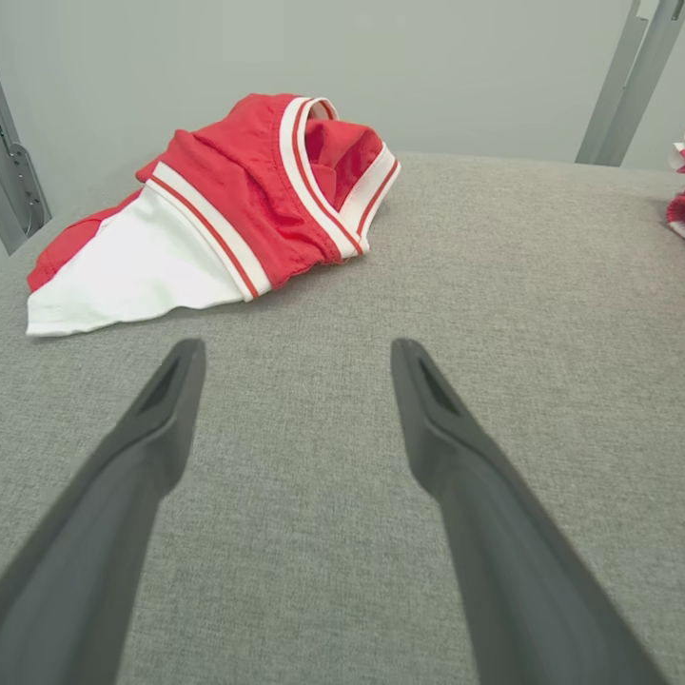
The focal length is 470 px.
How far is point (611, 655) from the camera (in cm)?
5.0
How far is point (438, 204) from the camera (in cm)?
35.8
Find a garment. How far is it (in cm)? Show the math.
Location: (256, 203)
Edge pixels: (31, 288), (382, 143)
Apparent size = √((382 − 31)² + (288 − 143)²) = 380 px
Real size ≈ 24.6 cm
Depth = focal length × real size / apparent size = 470 × 24.6 / 380 = 30.4 cm
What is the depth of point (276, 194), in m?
0.279
